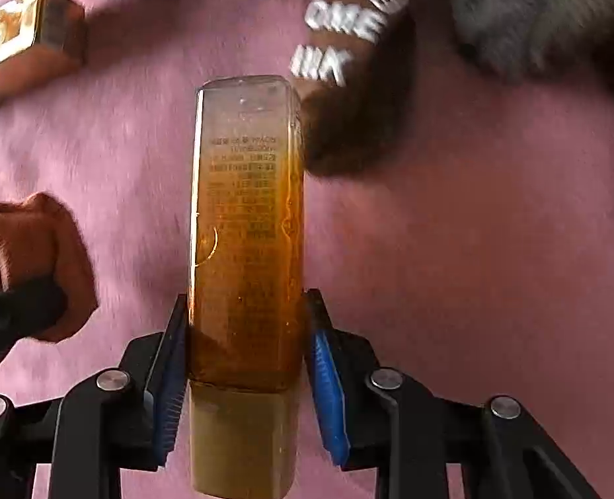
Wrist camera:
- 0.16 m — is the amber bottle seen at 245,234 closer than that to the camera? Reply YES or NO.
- YES
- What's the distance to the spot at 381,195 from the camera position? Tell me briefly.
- The spot at 381,195 sits about 0.138 m away.
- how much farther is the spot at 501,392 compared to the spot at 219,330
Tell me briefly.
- The spot at 501,392 sits 0.031 m further back.
